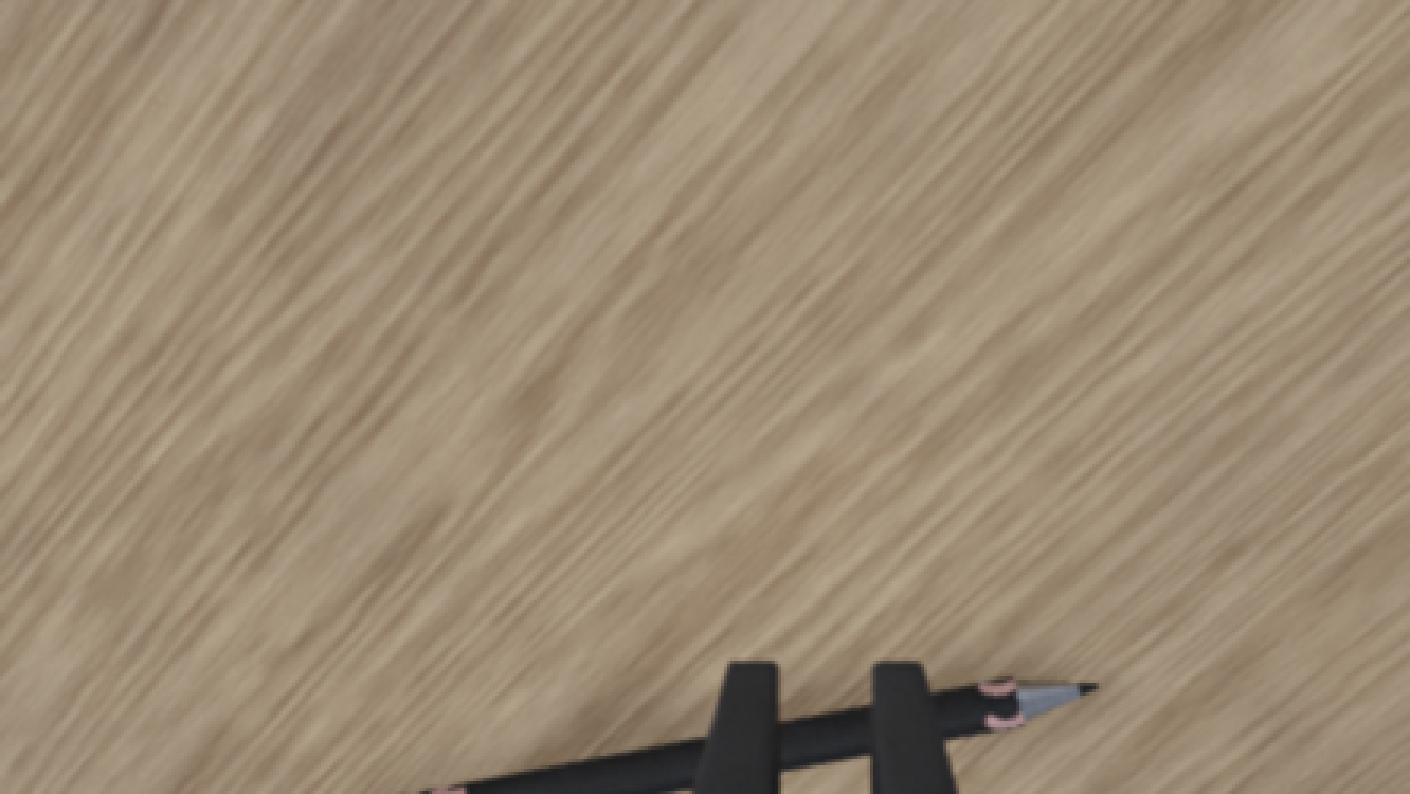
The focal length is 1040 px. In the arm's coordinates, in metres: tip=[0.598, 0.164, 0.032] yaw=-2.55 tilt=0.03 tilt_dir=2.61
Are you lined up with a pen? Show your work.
Pen: at (668, 767)
Spot straight below the gripper: (820, 479)
Gap right in the picture ≈ -0.027 m
Gap up in the picture ≈ -0.052 m
Picture right, in the arm's axes = (cos(yaw), sin(yaw)) = (cos(-2.55), sin(-2.55)) = (-0.830, -0.558)
Picture up, in the arm's axes = (-sin(yaw), cos(yaw)) = (0.558, -0.830)
Move = gap right × picture right + gap up × picture up = -0.027 × (-0.830, -0.558) + (-0.052) × (0.558, -0.830) = (-0.007, 0.058) m
Target = tip + move = (0.598, 0.164) + (-0.007, 0.058) = (0.591, 0.222) m
Length of the move = √((-0.007)² + 0.058²) = 0.058 m
Lined up (within 0.02 m)? 0.058 ≥ 0.02, so no
